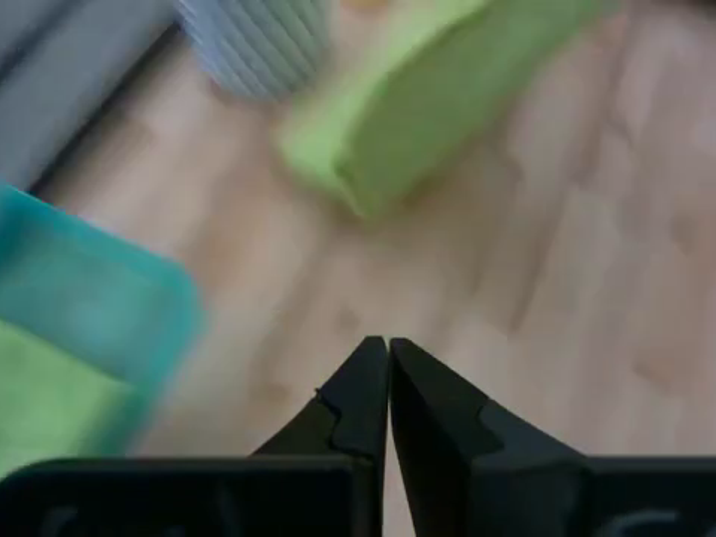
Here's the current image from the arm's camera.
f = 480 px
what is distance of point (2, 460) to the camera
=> About 307 mm.
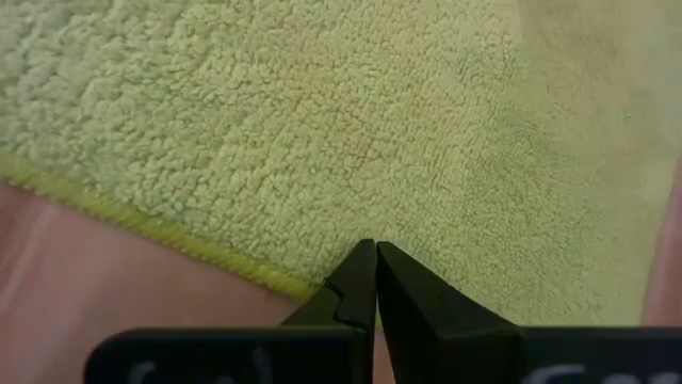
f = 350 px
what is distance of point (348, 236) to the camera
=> About 99 mm.
